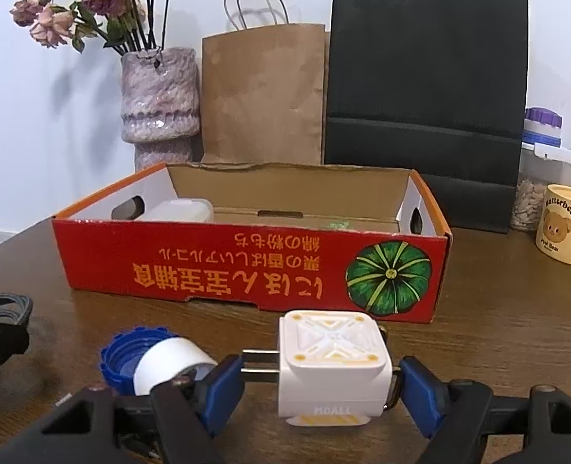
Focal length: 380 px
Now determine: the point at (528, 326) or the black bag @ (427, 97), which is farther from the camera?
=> The black bag @ (427, 97)
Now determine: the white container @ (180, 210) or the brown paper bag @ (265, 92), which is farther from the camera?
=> The brown paper bag
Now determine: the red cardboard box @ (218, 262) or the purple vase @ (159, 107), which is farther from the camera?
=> The purple vase
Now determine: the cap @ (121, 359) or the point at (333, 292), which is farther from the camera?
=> The point at (333, 292)
